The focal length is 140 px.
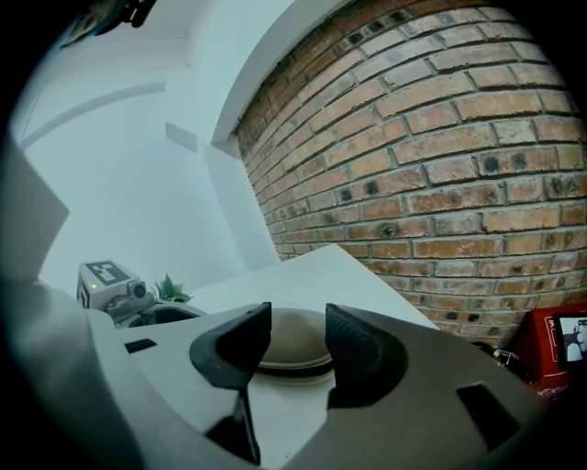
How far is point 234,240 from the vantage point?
0.705m

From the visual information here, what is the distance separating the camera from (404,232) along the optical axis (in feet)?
0.996

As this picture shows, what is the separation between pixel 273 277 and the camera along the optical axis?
1.284 feet

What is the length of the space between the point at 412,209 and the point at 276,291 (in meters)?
0.382

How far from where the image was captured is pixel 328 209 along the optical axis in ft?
1.476

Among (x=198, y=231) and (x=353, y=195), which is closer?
(x=353, y=195)

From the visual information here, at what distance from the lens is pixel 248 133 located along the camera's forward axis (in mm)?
597

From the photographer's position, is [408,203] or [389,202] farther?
[389,202]

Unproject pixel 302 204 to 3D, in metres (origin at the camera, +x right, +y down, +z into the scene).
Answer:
(0.028, -0.119, 0.525)

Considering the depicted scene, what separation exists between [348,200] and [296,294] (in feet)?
0.966

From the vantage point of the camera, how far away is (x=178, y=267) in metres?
0.562

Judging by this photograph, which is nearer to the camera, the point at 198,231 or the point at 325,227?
the point at 325,227

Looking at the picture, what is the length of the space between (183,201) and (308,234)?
25.45 inches

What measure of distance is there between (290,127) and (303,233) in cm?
41.6

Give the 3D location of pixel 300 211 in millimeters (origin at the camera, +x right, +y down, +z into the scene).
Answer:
(22, -94, 547)

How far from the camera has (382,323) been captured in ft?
0.191

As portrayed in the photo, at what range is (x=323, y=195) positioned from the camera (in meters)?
0.442
